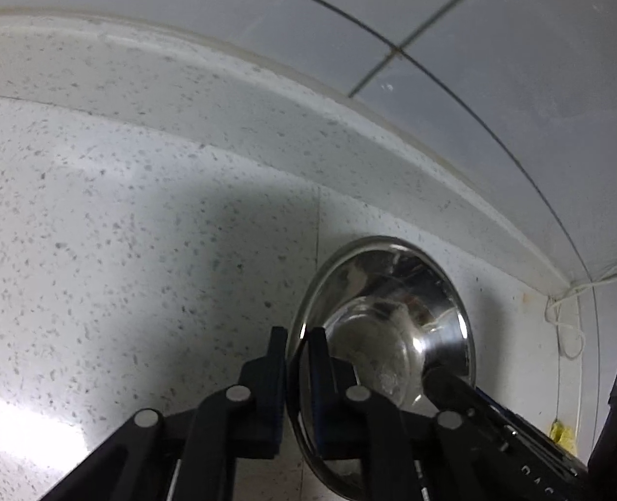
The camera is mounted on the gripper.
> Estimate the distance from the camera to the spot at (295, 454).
11.3 cm
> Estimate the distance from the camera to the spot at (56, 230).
8.7 cm
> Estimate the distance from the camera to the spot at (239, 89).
11.0 cm
